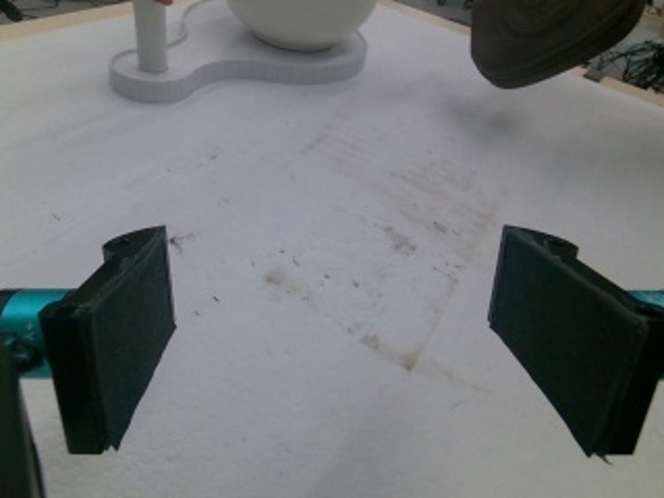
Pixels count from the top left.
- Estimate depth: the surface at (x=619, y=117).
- Around 46.8 centimeters.
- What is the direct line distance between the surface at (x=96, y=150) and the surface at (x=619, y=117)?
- It comes to 47.8 centimeters.
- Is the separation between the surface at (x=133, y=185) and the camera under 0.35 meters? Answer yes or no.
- yes
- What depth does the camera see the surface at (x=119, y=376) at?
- It's 7.4 centimeters away.
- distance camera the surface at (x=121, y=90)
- 29.2 centimeters or so.
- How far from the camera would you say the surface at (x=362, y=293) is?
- About 21.2 centimeters.
